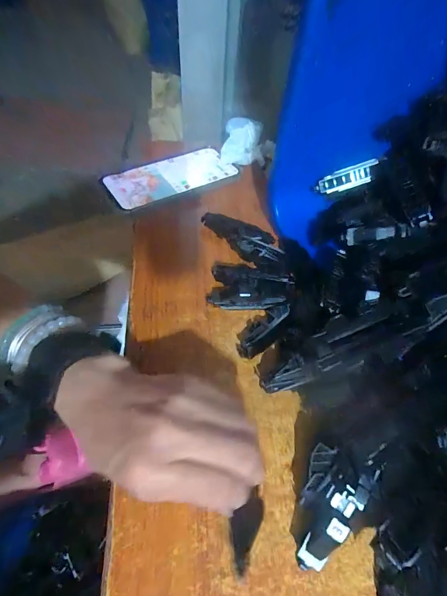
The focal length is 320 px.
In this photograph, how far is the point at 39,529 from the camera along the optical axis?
47.4 cm

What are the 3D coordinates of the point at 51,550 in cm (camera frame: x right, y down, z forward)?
(-25.2, 37.3, 46.1)

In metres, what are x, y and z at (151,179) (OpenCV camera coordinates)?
(-0.087, -0.145, 0.398)

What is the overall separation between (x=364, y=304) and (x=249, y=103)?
55.1cm

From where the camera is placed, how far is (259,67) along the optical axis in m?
0.61

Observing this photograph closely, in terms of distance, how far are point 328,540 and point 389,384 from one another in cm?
10.0

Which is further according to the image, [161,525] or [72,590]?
[72,590]

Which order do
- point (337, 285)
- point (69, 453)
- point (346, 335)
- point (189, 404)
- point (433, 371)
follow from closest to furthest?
point (189, 404) → point (433, 371) → point (346, 335) → point (337, 285) → point (69, 453)

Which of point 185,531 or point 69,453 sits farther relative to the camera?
point 69,453

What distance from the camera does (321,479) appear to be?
0.19 metres

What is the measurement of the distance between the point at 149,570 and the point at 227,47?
671mm

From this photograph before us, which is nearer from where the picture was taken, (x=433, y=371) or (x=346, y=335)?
(x=433, y=371)

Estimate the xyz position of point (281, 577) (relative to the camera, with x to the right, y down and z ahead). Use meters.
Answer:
(0.034, 0.162, 0.177)

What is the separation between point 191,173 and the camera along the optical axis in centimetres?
40.9

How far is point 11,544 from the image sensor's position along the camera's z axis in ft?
1.49

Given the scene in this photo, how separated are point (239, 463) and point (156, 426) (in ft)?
0.15

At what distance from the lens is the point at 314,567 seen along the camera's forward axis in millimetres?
174

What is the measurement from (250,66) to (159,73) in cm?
19.6

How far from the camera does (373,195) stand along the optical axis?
0.33 meters

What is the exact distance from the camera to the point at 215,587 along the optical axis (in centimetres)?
17.2

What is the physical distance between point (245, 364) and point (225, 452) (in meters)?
0.11

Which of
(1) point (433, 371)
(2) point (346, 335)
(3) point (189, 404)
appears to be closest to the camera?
(3) point (189, 404)

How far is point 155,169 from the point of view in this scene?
0.41 m
